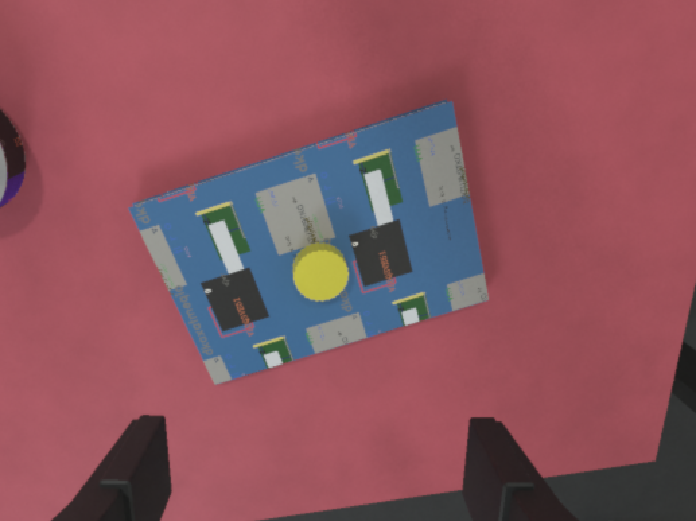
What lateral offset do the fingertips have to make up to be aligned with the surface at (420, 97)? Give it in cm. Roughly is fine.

Right by 7 centimeters

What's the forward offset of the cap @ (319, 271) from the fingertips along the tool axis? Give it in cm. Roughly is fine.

Roughly 23 centimeters

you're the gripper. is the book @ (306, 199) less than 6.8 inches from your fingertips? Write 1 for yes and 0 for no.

0

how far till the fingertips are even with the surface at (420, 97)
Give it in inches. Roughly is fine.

Roughly 10 inches

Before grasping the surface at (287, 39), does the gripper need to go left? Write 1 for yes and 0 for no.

1

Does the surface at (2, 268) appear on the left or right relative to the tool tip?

Left

